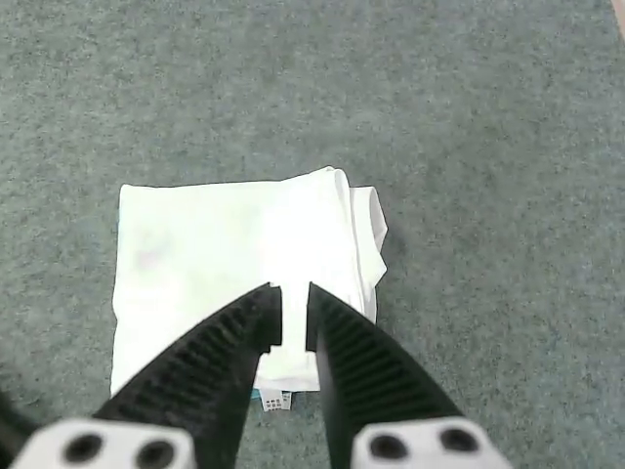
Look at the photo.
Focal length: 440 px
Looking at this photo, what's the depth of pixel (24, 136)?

32.8 cm

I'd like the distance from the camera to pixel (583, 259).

36.0 cm

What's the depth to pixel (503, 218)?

35.8 cm

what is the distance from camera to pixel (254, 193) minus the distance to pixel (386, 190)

-5.0 cm

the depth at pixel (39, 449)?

7.1 cm

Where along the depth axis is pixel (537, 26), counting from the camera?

39.9 cm

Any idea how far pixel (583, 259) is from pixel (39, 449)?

39.2 cm

